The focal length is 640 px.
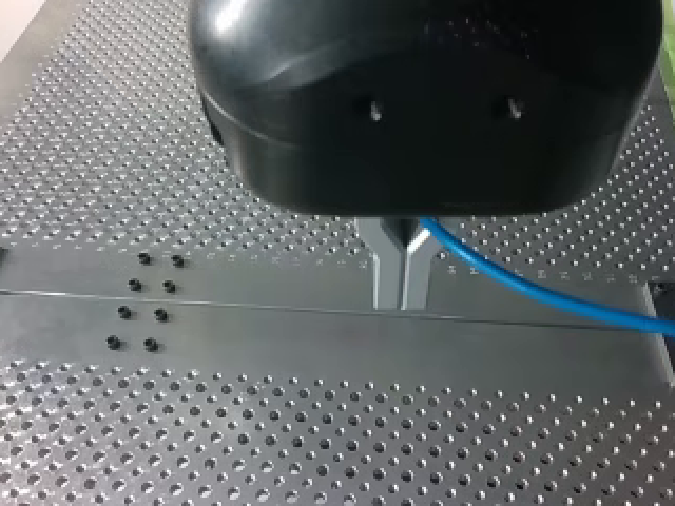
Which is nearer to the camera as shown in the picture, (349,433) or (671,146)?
(349,433)

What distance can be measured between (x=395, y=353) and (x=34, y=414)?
10.91 inches

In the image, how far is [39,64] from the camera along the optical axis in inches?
30.98

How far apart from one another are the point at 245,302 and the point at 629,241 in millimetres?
358

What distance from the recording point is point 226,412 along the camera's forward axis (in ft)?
1.576

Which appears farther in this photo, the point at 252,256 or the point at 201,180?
the point at 201,180

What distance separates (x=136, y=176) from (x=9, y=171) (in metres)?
0.128

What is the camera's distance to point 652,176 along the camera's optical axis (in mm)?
653

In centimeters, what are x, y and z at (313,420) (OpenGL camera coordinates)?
(-1.8, -12.5, -47.6)

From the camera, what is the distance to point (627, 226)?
1.989 feet

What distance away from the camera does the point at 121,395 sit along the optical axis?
0.491 metres

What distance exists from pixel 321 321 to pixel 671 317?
0.293 meters

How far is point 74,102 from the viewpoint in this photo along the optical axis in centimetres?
73.8

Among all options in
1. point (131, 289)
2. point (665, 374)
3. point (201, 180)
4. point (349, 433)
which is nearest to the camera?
point (349, 433)

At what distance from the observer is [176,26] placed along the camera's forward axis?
845 millimetres

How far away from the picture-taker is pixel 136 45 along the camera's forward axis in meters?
0.816

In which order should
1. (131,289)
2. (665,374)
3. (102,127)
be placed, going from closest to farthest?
(665,374), (131,289), (102,127)

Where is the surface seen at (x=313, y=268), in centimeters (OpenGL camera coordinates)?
(-2.2, -1.4, -57.4)

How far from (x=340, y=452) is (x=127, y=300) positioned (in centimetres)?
22.8

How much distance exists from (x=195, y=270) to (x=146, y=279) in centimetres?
4.2

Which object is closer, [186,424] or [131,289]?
[186,424]

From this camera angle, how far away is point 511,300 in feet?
1.804

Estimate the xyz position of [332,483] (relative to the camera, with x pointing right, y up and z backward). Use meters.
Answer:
(-0.004, -0.161, -0.444)
